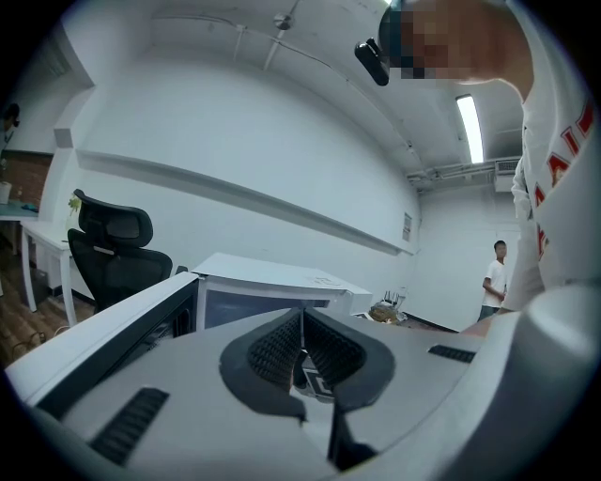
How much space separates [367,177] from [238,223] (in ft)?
5.846

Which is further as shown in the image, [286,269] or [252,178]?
[252,178]

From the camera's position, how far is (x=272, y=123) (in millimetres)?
1165

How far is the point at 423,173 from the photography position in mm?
2070

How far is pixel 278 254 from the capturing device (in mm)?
1427

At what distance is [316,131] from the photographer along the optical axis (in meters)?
1.392

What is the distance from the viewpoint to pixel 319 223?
164.0 cm

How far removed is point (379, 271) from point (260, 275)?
2502 mm

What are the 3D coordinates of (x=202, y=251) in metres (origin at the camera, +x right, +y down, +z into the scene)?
(-0.852, 0.096, 1.100)

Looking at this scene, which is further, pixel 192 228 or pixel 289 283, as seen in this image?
pixel 192 228

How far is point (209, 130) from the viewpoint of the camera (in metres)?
0.917

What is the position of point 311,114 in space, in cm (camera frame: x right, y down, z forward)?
(13.8, -149.6, 134.9)

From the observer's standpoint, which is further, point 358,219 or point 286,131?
point 358,219

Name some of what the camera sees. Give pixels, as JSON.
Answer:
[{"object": "person", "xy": [495, 278]}]

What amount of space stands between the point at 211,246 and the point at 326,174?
1.372 m

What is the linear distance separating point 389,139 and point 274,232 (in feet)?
7.630

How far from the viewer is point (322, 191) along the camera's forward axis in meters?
1.457

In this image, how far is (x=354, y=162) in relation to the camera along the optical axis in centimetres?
166.7
